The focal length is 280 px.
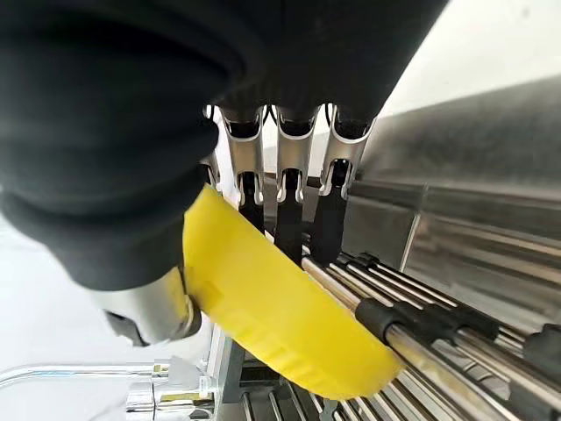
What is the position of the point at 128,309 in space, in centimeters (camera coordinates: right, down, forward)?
(-4.0, 2.4, 8.0)

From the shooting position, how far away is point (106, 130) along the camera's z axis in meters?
0.047

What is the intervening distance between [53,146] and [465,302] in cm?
22.0

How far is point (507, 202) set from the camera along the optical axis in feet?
0.490

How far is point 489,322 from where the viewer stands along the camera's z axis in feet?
0.444

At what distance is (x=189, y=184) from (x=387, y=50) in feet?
0.183

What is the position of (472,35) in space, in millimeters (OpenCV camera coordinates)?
(112, -103, 147)

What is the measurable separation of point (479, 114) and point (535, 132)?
0.030 meters

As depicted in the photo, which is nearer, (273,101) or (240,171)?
(273,101)

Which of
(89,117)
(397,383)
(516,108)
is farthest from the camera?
(397,383)

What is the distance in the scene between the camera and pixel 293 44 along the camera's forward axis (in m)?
0.060

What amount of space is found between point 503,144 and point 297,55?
0.472 ft

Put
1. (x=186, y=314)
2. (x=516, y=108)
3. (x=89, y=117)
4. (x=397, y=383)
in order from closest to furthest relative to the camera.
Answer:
1. (x=89, y=117)
2. (x=186, y=314)
3. (x=516, y=108)
4. (x=397, y=383)

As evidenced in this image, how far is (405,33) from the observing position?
6.0cm

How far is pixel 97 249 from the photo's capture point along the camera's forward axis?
63 millimetres

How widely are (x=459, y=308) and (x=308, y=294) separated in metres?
0.086

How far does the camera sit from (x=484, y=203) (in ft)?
0.527

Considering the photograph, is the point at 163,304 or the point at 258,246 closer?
the point at 163,304

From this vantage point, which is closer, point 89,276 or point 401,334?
point 89,276

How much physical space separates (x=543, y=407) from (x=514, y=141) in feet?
0.401

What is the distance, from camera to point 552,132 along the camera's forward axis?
12.5cm

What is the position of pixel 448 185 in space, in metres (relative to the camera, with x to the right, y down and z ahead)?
(0.117, -0.026, 0.178)

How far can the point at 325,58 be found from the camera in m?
0.065
